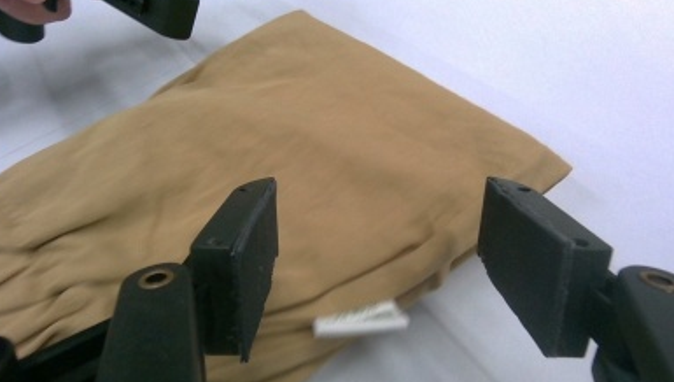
Question: What depth does the camera see the little white tag at column 359, row 318 at? Measure in cm. Digits only.
Answer: 12

Question: What depth does the camera see the cloth at column 324, row 149 at? Measure in cm. Digits only.
Answer: 15

Question: What depth does the camera see the spot at column 485, row 106 at? Measure in cm. Digits only.
Answer: 20

Question: What depth does the camera see the spot at column 515, row 300 at? Measure in cm. Digits only.
Answer: 8

Question: What depth does the camera see the spot at column 349, row 260 at? Measure in cm. Digits only.
Answer: 13

Question: What depth does the camera see the spot at column 154, row 246 at? Measure in cm. Digits only.
Answer: 12

Question: Distance, the spot at column 361, row 128 to the cloth at column 324, row 149? Measure in cm. Digits only.
Answer: 2

